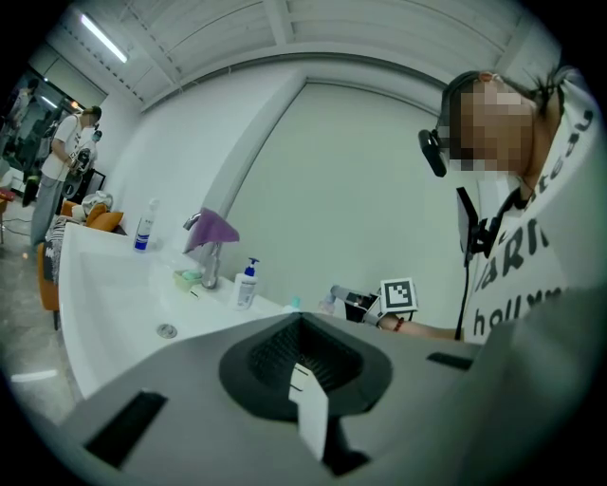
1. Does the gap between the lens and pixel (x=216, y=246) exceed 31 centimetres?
yes
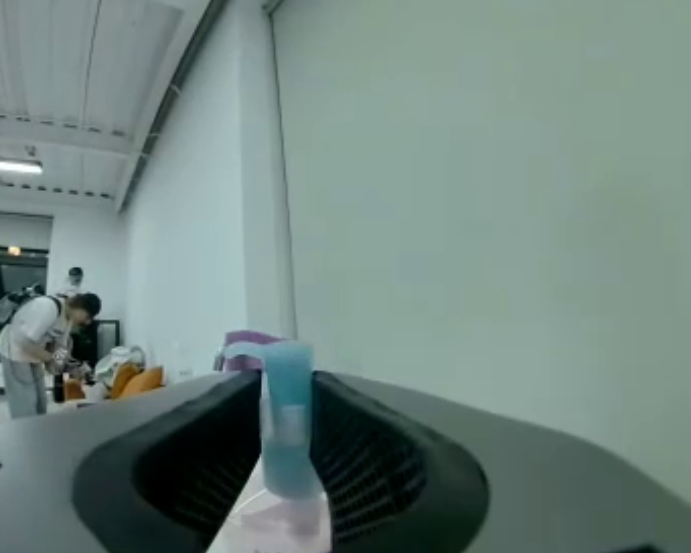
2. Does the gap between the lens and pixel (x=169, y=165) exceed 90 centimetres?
yes
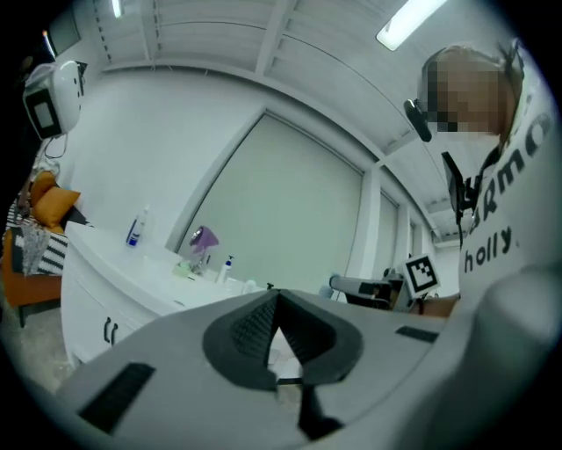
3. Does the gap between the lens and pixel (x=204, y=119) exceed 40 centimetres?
yes
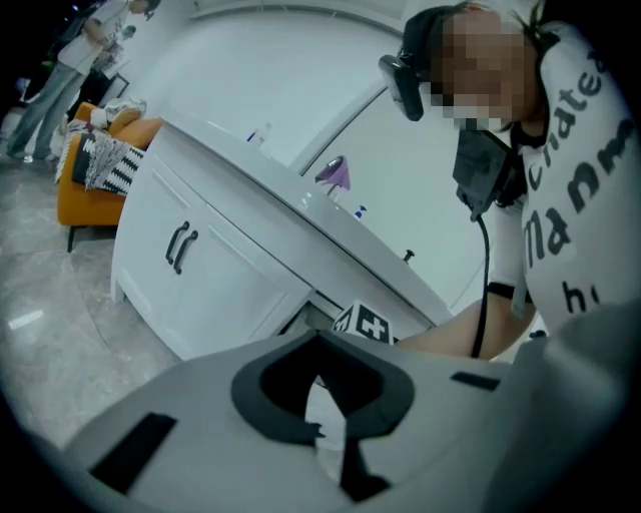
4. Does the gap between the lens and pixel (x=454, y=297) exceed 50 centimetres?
yes
